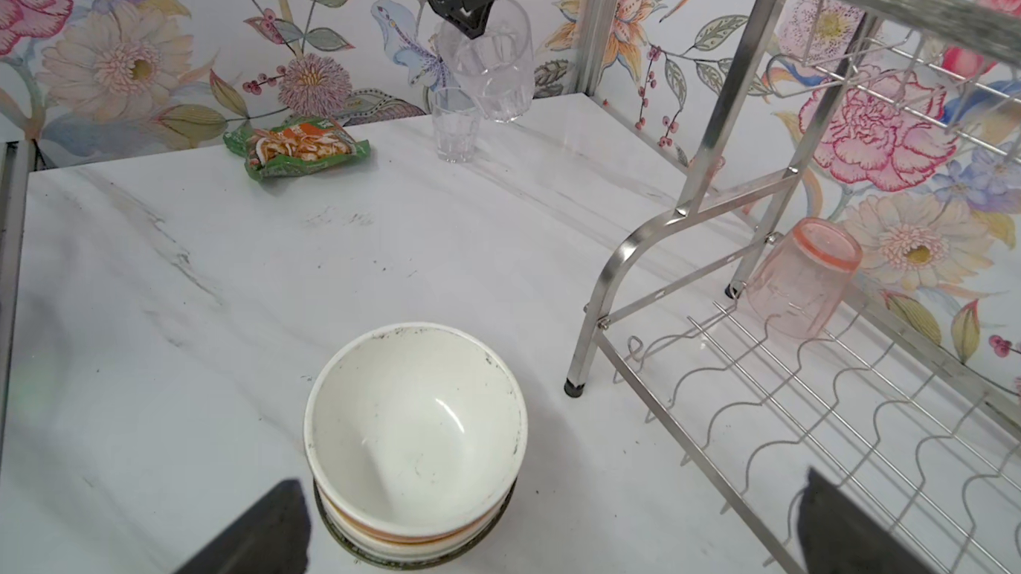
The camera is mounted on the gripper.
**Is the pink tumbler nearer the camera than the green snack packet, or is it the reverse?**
The pink tumbler

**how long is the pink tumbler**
10.1 centimeters

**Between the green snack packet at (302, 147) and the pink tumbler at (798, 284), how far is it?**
51.5 centimeters

